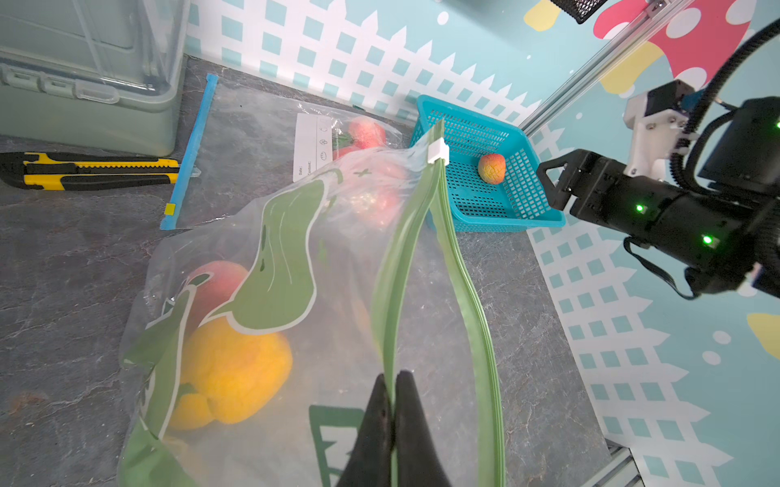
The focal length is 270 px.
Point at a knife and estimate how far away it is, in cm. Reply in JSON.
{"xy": [92, 171], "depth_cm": 29.8}
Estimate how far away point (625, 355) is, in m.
0.576
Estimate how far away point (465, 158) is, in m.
0.698
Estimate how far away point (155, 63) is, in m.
0.261
